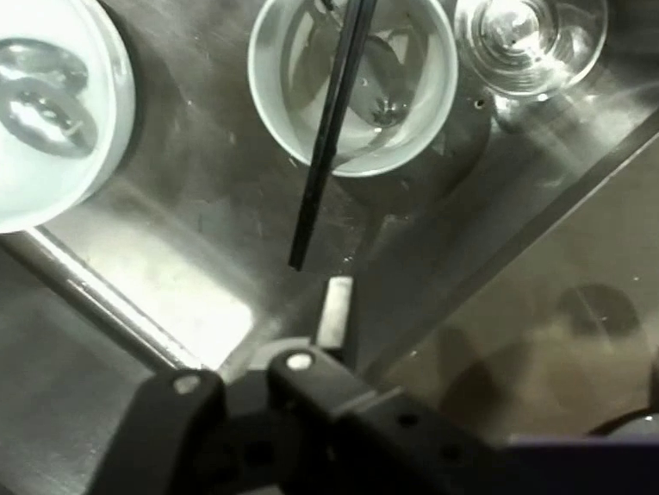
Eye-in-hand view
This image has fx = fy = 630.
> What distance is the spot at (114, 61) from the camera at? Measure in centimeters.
37.8 cm
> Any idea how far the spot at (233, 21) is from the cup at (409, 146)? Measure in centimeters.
15.7 cm
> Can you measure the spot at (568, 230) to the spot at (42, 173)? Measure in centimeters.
32.9 cm
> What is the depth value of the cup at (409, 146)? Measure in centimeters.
33.5 cm
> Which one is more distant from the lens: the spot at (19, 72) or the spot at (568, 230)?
the spot at (19, 72)
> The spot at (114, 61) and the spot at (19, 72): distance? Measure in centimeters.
6.3 cm
